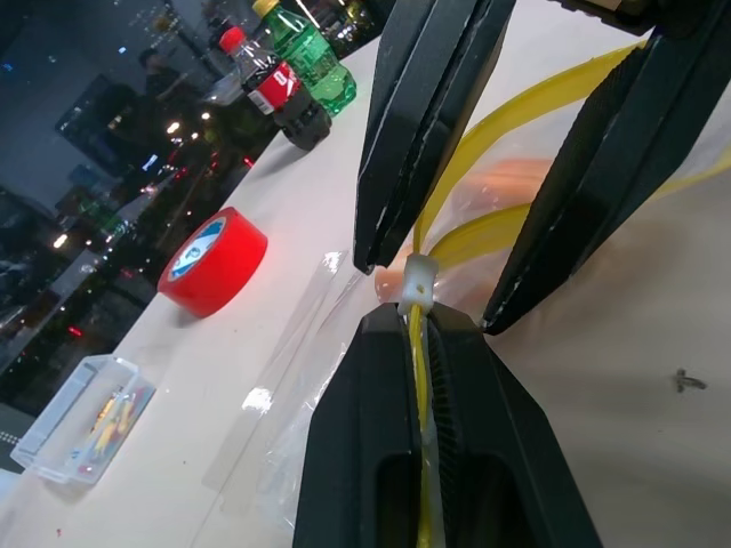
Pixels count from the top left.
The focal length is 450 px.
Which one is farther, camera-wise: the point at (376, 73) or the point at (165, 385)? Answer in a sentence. The point at (165, 385) is more distant.
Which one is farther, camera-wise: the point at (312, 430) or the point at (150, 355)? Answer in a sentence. The point at (150, 355) is more distant.
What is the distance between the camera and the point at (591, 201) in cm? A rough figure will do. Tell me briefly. 8 centimetres, roughly.
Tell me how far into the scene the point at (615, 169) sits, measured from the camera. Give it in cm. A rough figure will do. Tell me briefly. Depth: 8 centimetres.
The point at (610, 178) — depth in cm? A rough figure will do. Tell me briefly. 8 centimetres or so.
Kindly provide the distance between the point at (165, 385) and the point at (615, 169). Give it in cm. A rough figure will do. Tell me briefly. Around 40 centimetres, point to point.
